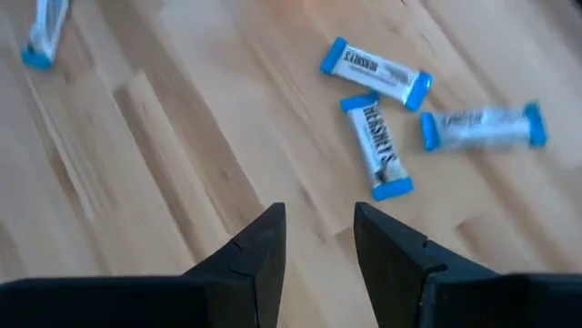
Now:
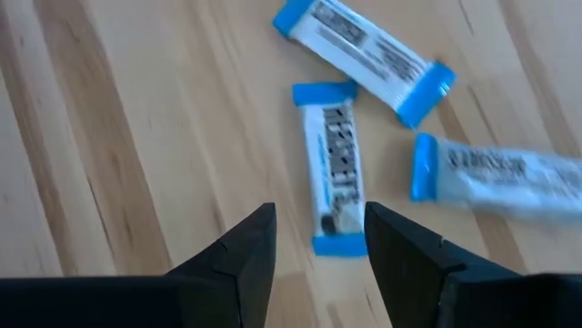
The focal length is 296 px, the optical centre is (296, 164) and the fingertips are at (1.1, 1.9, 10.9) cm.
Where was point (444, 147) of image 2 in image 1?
[437, 116]
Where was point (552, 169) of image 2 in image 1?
[498, 114]
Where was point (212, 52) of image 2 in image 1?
[282, 92]
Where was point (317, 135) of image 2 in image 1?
[363, 125]
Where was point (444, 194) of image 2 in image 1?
[444, 142]
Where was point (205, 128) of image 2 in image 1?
[285, 138]
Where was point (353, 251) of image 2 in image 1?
[400, 190]
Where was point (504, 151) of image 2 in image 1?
[469, 111]
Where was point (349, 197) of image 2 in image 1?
[389, 157]
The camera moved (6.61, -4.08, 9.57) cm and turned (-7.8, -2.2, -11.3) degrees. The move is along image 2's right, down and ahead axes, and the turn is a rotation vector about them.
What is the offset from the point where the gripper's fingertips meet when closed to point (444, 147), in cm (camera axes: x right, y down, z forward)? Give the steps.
Same point in image 1: (437, 116)
Lens distortion: small
With the camera's turn undone = (437, 116) rotated by (7.8, 2.2, 11.3) degrees = (466, 104)
Disparity in y = 104 - 147 = -43 px
Pixels from centre = 104 - 164 = -60 px
Depth = (focal length * move down - pixels from centre * move ahead) / disparity = (296 * (-4.08) - (-60) * 9.57) / (-43) = (-1207.68 - (-574.2)) / (-43) = -633.48 / (-43) = 14.7 cm
Right of the camera = (x - centre x) * depth / focal length = (444 - 296) * 14.7 / 296 = 7.3 cm
Down from the camera = (y - centre y) * depth / focal length = (147 - 164) * 14.7 / 296 = -0.8 cm
Offset = (right, down, depth) - fingertips = (7.3, -0.8, 14.7) - (1.1, 1.9, 10.9) = (6.2, -2.7, 3.8) cm
If I closed now, would that point be between the fingertips? no
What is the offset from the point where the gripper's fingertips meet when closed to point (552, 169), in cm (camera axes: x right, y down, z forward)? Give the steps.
Same point in image 1: (498, 114)
Lens distortion: small
With the camera's turn undone = (498, 114) rotated by (7.8, 2.2, 11.3) degrees = (531, 114)
Disparity in y = 114 - 169 = -55 px
Pixels from centre = 114 - 164 = -50 px
Depth = (focal length * move down - pixels from centre * move ahead) / disparity = (296 * (-4.08) - (-50) * 9.57) / (-55) = (-1207.68 - (-478.5)) / (-55) = -729.18 / (-55) = 13.3 cm
Right of the camera = (x - centre x) * depth / focal length = (552 - 296) * 13.3 / 296 = 11.5 cm
Down from the camera = (y - centre y) * depth / focal length = (169 - 164) * 13.3 / 296 = 0.2 cm
Offset = (right, down, depth) - fingertips = (11.5, 0.2, 13.3) - (1.1, 1.9, 10.9) = (10.4, -1.7, 2.4) cm
If I closed now, would that point be between the fingertips? no
